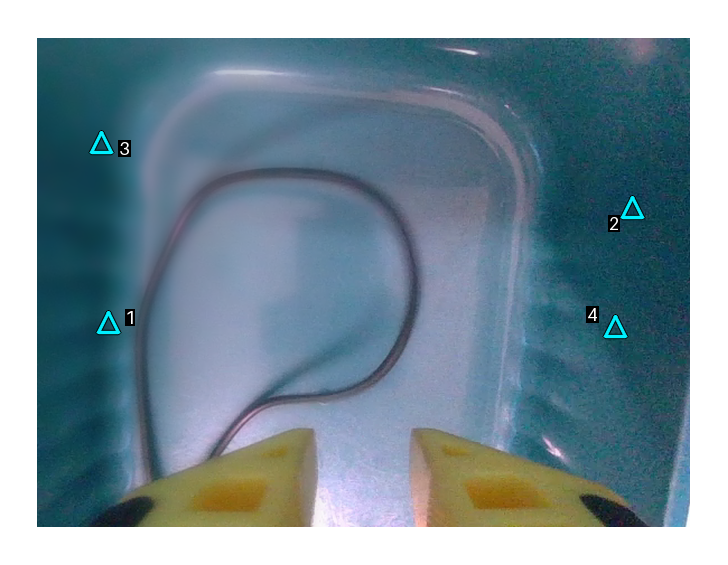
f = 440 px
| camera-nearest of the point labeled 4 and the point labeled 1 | point labeled 4 |
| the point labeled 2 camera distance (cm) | 11.3 |
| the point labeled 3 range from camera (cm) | 12.4 |
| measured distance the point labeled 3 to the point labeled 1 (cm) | 5.5 |
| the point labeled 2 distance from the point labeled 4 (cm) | 3.1 |
